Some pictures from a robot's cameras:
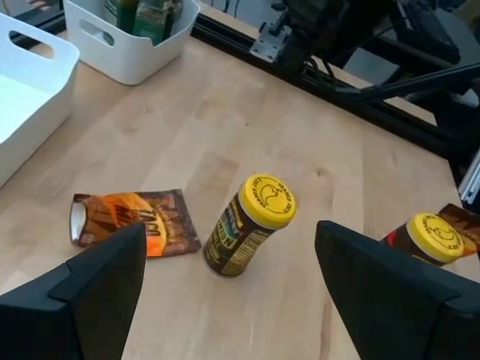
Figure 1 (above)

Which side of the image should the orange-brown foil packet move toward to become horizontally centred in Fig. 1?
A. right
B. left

A.

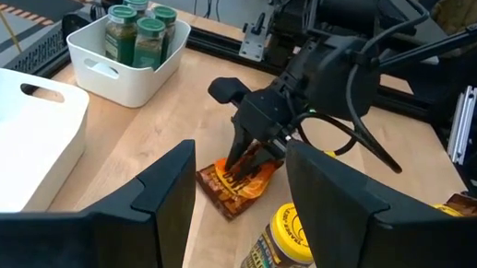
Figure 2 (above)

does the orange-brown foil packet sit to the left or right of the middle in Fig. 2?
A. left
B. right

B.

